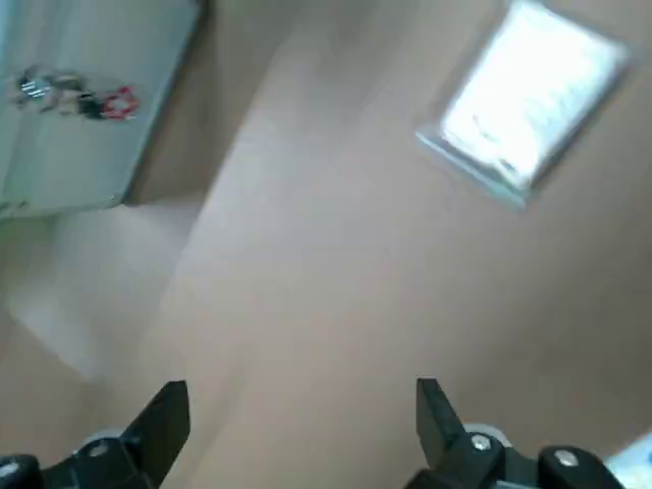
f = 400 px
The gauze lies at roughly 267 mm from the camera.
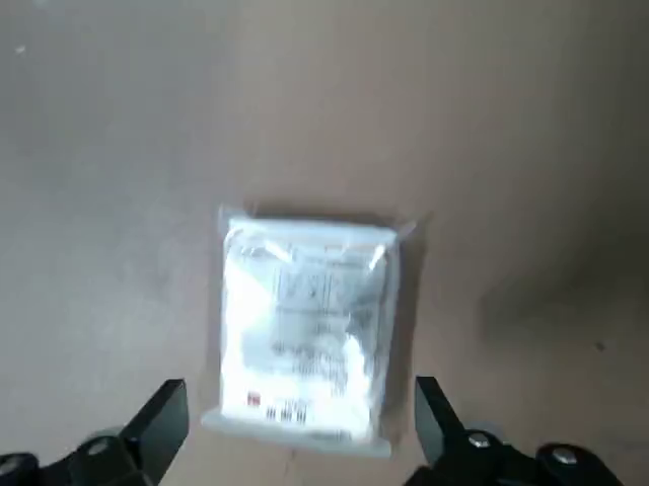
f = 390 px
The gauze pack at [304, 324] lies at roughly 171 mm from the camera.
